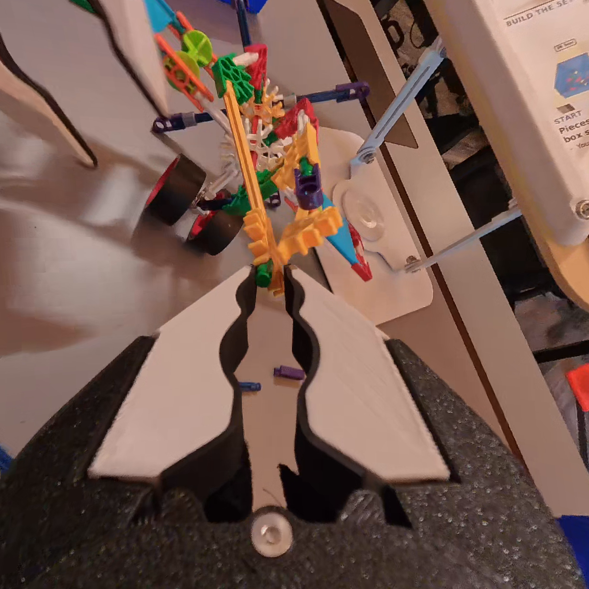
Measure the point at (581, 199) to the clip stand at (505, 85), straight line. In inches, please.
3.3 inches
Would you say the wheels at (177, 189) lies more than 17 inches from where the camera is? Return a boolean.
False
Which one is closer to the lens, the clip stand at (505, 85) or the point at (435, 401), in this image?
The point at (435, 401)
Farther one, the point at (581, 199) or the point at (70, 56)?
The point at (70, 56)
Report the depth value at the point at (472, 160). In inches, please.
53.3 inches
